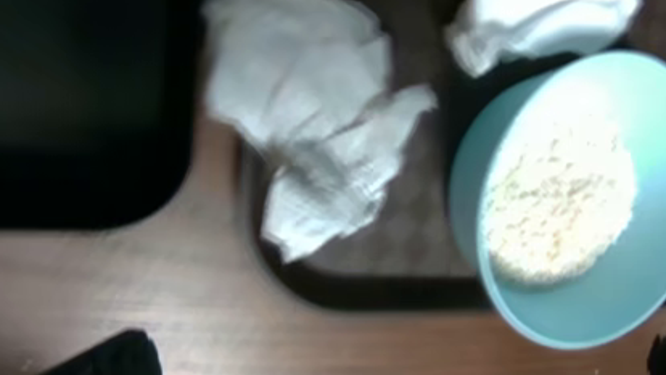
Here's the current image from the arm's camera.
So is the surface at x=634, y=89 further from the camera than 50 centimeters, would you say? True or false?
False.

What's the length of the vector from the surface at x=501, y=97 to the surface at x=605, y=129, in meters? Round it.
Around 0.06 meters, point to point.

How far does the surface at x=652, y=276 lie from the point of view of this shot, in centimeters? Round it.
The camera is 22 centimeters from the surface at x=652, y=276.

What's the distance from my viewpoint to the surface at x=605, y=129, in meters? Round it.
About 0.23 meters.

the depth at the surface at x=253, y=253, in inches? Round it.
Around 8 inches.

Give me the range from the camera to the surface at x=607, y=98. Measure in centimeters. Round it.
About 21 centimeters.

